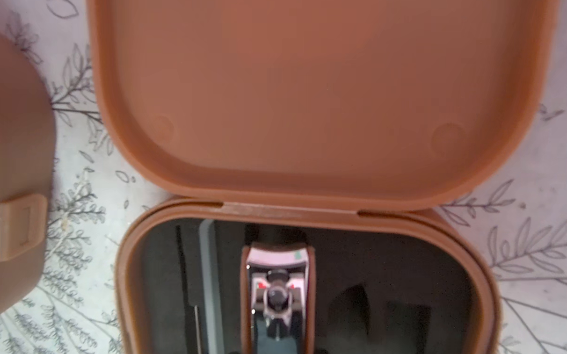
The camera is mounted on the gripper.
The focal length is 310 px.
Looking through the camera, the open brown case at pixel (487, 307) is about 8.5 cm away.
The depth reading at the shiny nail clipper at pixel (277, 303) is 8.0 cm.
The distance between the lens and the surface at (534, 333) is 10.0 cm.
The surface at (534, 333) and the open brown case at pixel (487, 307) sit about 3.2 cm from each other.
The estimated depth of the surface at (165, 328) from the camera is 9.8 cm.
